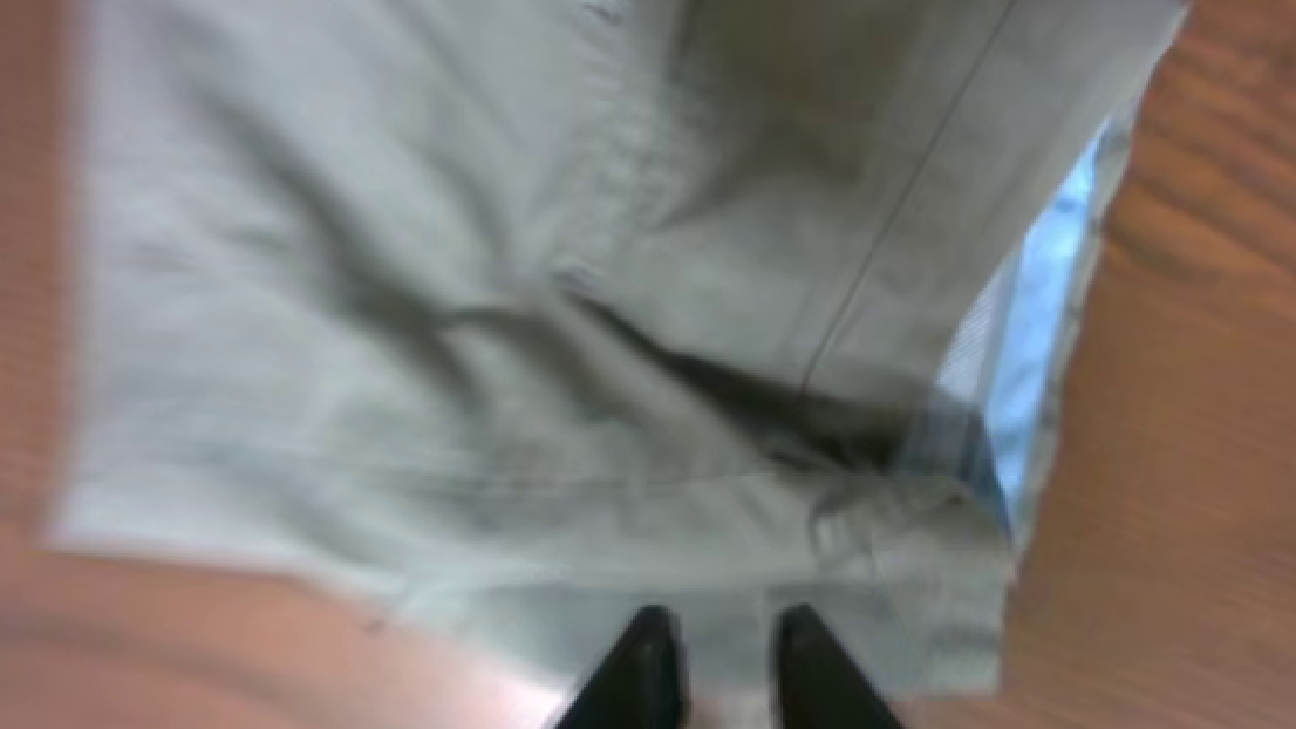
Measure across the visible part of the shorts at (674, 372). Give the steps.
Actual size ~ 28.1 cm
Edge pixels: (80, 372), (1062, 372)
Size in the image = 1062 - 80 = 982 px
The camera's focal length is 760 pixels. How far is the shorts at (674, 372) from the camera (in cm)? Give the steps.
Distance from the camera = focal length * actual size / size in the image = 760 * 28.1 / 982 = 21.7 cm
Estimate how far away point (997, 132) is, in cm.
19.1
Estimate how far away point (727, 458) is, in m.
0.221
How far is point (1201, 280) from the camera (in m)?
0.246
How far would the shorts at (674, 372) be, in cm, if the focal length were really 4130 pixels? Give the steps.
Distance from the camera = focal length * actual size / size in the image = 4130 * 28.1 / 982 = 118.2 cm
